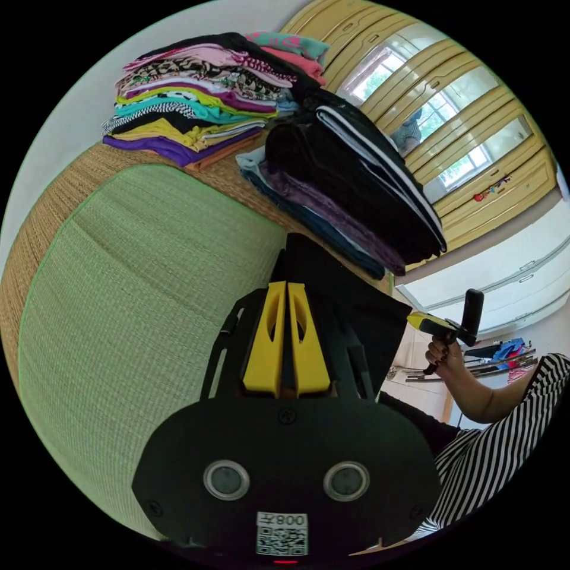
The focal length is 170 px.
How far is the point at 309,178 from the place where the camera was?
26.0 centimetres

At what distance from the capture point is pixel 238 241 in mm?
284

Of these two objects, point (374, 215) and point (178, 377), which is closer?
point (178, 377)

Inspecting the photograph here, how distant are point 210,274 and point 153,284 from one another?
9.2 centimetres

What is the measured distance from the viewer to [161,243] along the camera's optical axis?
0.718ft

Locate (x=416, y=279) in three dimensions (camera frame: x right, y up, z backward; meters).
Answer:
(1.257, 0.116, -1.348)

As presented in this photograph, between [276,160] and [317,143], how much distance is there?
0.250 feet

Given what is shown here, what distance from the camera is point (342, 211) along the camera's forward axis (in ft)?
1.000

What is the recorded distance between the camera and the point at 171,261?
0.222 meters

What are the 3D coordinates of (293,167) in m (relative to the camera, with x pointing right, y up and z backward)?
(0.008, 0.213, -0.242)

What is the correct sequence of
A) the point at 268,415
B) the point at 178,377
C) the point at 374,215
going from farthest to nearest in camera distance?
the point at 374,215
the point at 178,377
the point at 268,415

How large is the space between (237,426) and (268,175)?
0.326 m

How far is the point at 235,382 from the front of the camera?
0.062 m

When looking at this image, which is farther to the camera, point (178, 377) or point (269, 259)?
point (269, 259)

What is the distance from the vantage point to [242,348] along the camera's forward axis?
76mm

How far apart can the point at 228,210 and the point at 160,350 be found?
272 millimetres

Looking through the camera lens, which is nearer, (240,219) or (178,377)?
(178,377)

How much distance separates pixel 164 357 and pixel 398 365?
6.372ft

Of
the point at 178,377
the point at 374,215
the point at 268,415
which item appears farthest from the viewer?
the point at 374,215

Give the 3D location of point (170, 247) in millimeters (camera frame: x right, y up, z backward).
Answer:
(-192, 71, -225)

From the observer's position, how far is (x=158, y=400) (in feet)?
0.517

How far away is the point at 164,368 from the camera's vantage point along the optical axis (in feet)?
0.580

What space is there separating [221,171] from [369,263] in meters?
0.433
